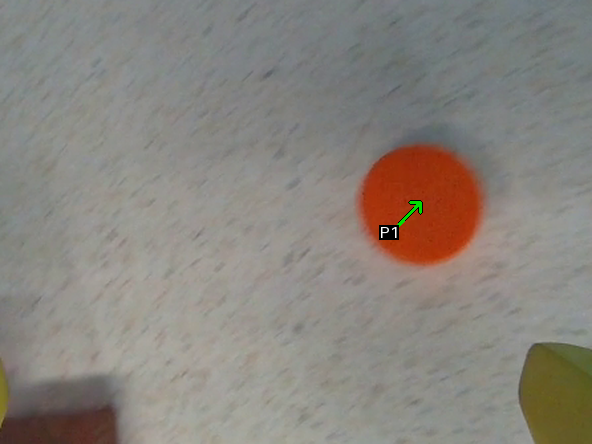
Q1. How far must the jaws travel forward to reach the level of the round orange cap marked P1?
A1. 0.123 meters.

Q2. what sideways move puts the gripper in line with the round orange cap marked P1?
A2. Something like 0.068 meters to the right.

